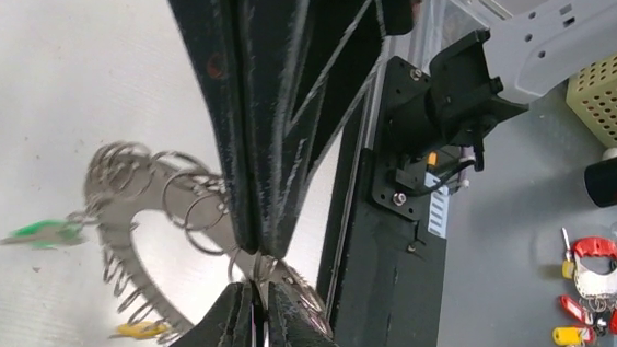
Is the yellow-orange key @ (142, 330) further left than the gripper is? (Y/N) Y.
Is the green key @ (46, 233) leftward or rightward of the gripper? Left, as far as I can tell.
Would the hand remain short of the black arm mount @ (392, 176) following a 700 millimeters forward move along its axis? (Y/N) N.
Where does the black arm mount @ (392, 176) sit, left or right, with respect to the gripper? Hmm, right.
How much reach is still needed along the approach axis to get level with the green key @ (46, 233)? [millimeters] The green key @ (46, 233): 140 millimeters.
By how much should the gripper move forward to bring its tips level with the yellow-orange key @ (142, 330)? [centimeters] The yellow-orange key @ (142, 330) is 9.4 centimeters ahead.
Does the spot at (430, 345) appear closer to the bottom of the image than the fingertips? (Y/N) Y.
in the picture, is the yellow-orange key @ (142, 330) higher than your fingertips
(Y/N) N.
